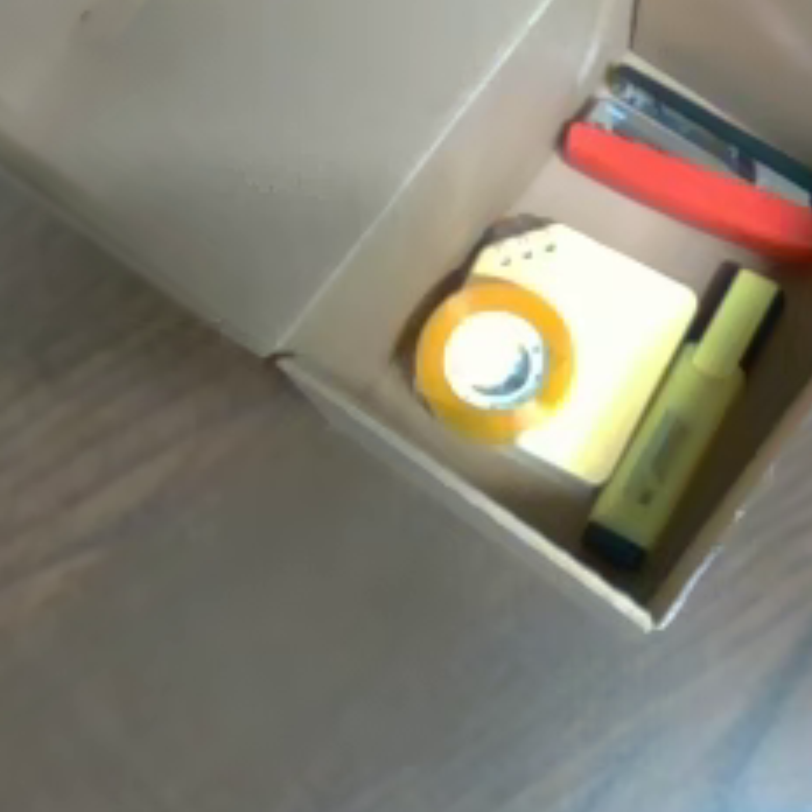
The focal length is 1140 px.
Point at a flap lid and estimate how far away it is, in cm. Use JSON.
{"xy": [222, 33], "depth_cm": 35.5}
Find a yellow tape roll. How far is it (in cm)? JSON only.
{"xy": [495, 358], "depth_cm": 40.2}
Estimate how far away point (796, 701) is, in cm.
40.4
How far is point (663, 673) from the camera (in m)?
0.409
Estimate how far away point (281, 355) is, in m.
0.338
